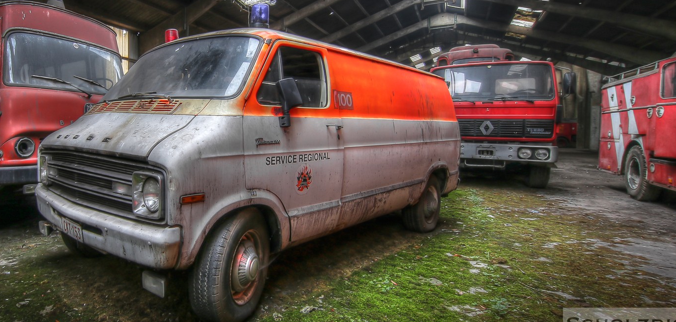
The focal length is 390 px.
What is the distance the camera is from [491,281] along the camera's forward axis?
3648 millimetres

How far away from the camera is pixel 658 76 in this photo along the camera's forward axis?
674 centimetres

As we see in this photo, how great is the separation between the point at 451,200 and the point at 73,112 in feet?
19.7

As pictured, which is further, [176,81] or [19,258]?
[19,258]

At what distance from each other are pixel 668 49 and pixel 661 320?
19.3m

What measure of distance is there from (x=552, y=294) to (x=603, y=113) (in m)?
7.79

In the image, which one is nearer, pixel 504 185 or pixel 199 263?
pixel 199 263

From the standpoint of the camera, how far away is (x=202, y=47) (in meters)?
3.18

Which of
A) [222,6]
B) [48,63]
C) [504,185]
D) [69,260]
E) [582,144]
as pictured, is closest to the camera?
[69,260]

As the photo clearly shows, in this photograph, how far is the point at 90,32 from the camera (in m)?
5.43

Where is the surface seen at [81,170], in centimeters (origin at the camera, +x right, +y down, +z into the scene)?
(-180, 7, 278)

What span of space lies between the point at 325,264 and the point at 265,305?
985mm

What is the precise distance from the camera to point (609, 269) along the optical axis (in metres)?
4.01

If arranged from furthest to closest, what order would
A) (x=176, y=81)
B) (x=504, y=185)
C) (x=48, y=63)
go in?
(x=504, y=185)
(x=48, y=63)
(x=176, y=81)

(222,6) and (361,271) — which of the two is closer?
(361,271)

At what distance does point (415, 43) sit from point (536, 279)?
25.0 metres

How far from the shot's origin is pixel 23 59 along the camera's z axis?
4.62 m

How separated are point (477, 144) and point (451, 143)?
132 inches

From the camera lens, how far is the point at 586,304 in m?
3.21

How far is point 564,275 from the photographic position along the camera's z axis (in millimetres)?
3828

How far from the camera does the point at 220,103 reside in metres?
2.67

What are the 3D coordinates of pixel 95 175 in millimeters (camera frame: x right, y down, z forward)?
(-1632, 97, 2668)

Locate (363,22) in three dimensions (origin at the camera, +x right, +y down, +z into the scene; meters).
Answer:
(1.18, -6.32, 17.95)
